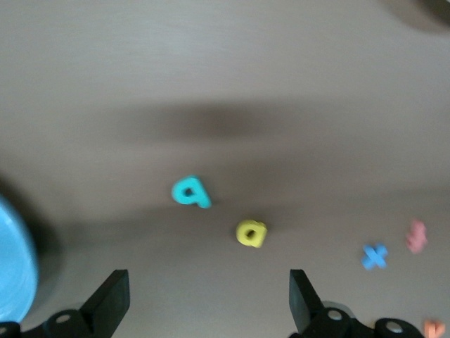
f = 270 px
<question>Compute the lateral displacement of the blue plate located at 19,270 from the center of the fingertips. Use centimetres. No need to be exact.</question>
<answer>Left by 18 cm.</answer>
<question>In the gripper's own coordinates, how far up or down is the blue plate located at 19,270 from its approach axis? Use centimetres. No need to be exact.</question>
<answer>Down by 3 cm.</answer>
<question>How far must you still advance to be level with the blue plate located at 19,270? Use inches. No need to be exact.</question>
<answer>~3 in.</answer>
